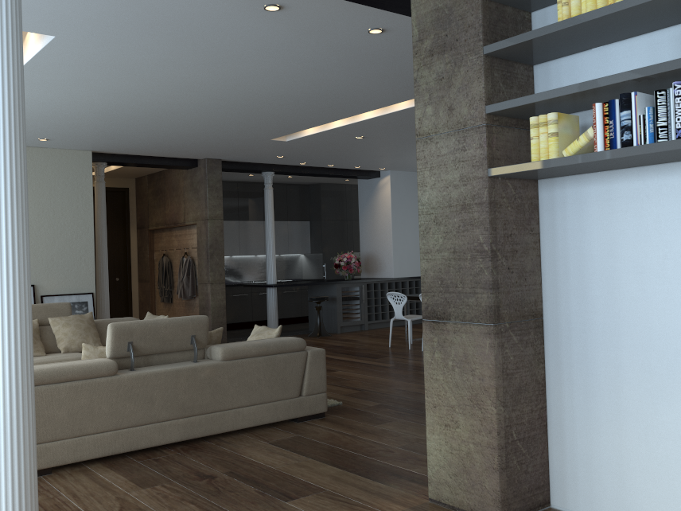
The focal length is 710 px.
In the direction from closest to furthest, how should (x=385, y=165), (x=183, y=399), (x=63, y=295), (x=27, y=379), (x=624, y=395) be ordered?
(x=27, y=379) → (x=624, y=395) → (x=183, y=399) → (x=63, y=295) → (x=385, y=165)

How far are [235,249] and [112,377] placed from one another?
31.3 ft

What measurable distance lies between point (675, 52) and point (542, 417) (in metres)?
1.92

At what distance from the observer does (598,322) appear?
11.5ft

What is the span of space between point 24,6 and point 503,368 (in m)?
3.61

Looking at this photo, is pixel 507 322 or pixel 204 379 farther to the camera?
pixel 204 379

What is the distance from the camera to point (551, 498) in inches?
148

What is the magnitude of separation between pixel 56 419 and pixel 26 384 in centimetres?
209

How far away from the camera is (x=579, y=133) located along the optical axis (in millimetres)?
3364

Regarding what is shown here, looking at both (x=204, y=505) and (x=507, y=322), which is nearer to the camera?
(x=507, y=322)

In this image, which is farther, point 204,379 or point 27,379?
point 204,379

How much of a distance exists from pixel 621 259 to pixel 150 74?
433cm

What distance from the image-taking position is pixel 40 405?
4.65 metres

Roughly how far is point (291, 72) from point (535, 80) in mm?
2914

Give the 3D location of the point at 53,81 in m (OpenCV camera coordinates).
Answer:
(-2.53, -1.53, 6.22)

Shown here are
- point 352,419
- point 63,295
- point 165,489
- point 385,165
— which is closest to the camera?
point 165,489

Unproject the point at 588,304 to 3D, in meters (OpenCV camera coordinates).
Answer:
(1.25, 0.25, 3.54)

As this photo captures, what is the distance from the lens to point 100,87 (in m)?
6.49

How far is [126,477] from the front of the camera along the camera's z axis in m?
4.57

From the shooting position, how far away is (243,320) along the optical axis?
14029 mm

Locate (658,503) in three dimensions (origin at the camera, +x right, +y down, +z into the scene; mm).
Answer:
(1477, 1151, 3280)

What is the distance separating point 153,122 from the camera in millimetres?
8195

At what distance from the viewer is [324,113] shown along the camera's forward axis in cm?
796
